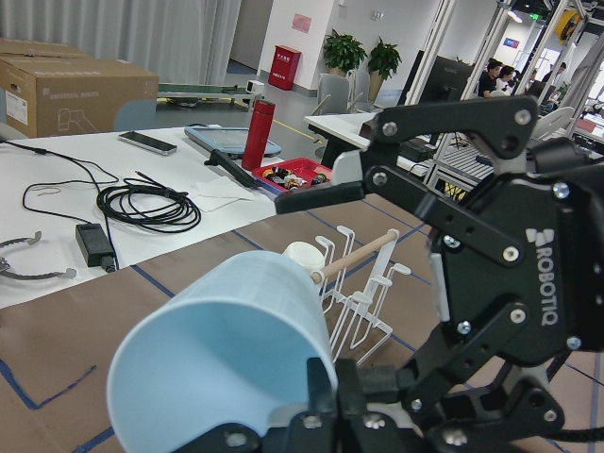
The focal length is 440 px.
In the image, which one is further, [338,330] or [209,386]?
[338,330]

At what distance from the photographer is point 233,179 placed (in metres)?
1.304

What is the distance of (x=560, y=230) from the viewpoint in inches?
6.52

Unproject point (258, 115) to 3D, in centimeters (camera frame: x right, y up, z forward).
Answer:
(-14.6, 33.6, 133.0)

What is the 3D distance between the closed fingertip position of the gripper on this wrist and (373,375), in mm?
39

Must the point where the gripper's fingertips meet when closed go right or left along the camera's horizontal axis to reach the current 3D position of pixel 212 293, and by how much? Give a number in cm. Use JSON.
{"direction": "left", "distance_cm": 4.3}

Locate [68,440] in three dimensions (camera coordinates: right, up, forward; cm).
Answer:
(-24.5, -22.1, 44.7)

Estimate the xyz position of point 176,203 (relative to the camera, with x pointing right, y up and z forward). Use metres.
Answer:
(-0.318, 0.056, 1.076)

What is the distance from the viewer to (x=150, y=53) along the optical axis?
385.8 centimetres

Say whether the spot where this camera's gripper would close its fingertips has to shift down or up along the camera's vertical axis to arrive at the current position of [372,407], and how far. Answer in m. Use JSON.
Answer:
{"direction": "down", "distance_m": 0.019}

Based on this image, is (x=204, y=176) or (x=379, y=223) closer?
(x=379, y=223)

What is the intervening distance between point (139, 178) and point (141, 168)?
0.080m

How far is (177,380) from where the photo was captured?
173 millimetres

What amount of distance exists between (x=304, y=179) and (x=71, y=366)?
0.965 m

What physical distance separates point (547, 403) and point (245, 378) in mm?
126

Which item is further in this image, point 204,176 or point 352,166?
point 204,176

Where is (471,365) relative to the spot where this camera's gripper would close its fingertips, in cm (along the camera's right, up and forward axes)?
(5.5, 0.2, 1.6)

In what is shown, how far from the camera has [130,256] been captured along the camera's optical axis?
0.857m

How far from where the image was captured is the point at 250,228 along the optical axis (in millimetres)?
930

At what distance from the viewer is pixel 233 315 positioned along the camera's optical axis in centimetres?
20.6

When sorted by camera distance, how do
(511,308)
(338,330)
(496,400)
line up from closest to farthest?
(511,308) < (496,400) < (338,330)

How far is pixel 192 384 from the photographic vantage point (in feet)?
0.582

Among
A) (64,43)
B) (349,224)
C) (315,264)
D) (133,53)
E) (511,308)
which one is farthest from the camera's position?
(133,53)

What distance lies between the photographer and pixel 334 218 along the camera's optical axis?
1091 mm

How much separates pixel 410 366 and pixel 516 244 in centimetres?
7.3

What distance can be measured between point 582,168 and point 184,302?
0.156 meters

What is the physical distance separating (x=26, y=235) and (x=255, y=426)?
81.8 cm
